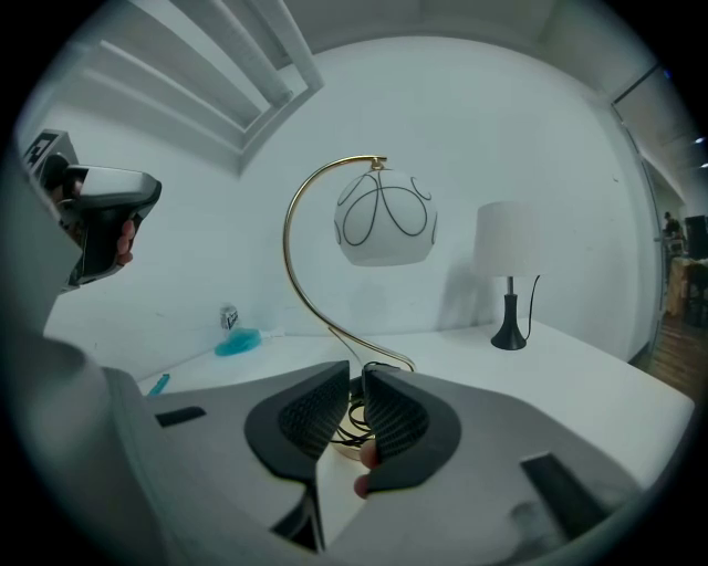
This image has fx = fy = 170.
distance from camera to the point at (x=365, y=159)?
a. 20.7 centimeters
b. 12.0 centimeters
a
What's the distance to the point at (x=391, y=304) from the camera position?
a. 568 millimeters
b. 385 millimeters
a
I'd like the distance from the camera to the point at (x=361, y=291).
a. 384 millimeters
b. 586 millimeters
b
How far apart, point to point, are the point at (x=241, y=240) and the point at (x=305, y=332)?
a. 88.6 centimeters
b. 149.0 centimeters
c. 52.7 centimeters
c
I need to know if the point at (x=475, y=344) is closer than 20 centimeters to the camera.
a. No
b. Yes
a
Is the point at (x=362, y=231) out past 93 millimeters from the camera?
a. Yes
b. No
a
